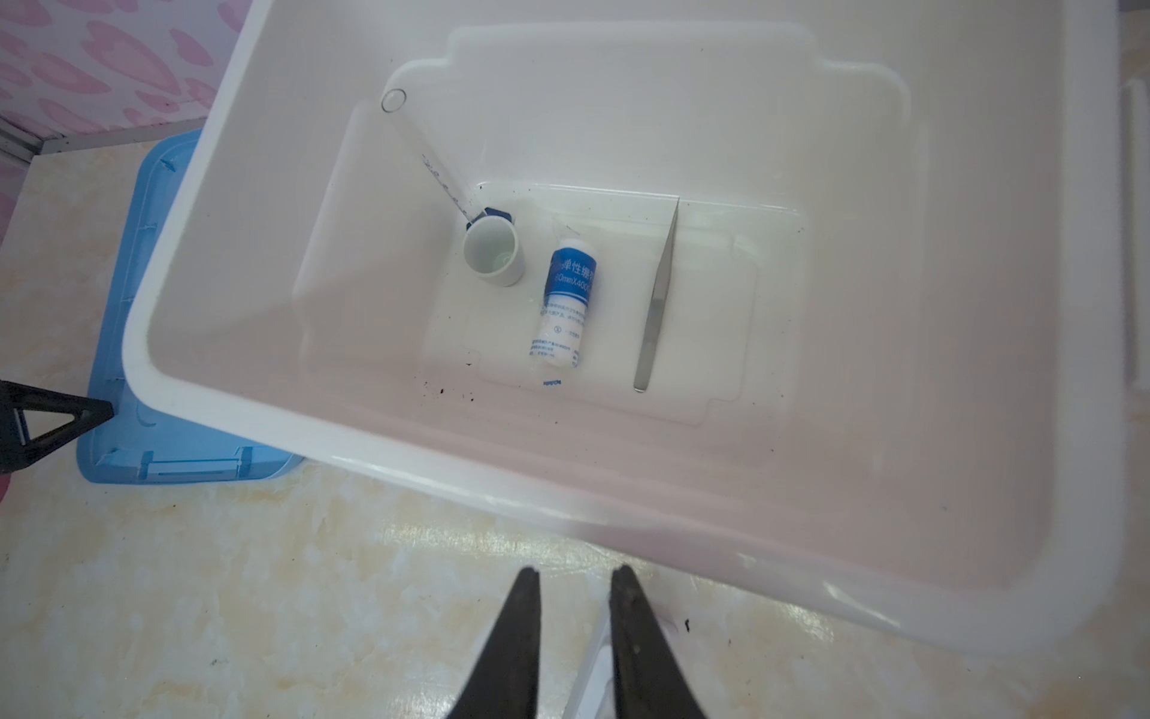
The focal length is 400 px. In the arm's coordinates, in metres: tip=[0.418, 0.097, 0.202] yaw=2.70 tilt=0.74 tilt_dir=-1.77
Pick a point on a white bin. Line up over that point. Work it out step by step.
White bin: pixel (864, 453)
Spot straight below the gripper: (628, 509)
Gap right in the image ≈ 0.111 m
Gap up in the image ≈ 0.030 m
Image right, in the arm's axes = (cos(yaw), sin(yaw)) = (cos(2.70), sin(2.70)) = (-0.904, 0.427)
Image up, in the arm's axes = (-sin(yaw), cos(yaw)) = (-0.427, -0.904)
Move = gap right × image right + gap up × image up = 0.111 × (-0.904, 0.427) + 0.030 × (-0.427, -0.904) = (-0.113, 0.020) m
New position = tip + move = (0.418, 0.097) + (-0.113, 0.020) = (0.305, 0.117) m
Distance to move = √((-0.113)² + 0.020²) = 0.115 m
Already lined up (within 0.02 m)? 0.115 ≥ 0.02, so no
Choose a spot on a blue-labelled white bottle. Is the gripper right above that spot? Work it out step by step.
Blue-labelled white bottle: pixel (572, 260)
Spot straight below the gripper: (628, 509)
Gap right in the image ≈ -0.029 m
Gap up in the image ≈ 0.158 m
Image right, in the arm's axes = (cos(yaw), sin(yaw)) = (cos(2.70), sin(2.70)) = (-0.904, 0.427)
Image up, in the arm's axes = (-sin(yaw), cos(yaw)) = (-0.427, -0.904)
Move = gap right × image right + gap up × image up = -0.029 × (-0.904, 0.427) + 0.158 × (-0.427, -0.904) = (-0.041, -0.155) m
New position = tip + move = (0.418, 0.097) + (-0.041, -0.155) = (0.377, -0.058) m
Distance to move = √((-0.041)² + (-0.155)²) = 0.160 m
Lined up (within 0.02 m)? 0.160 ≥ 0.02, so no
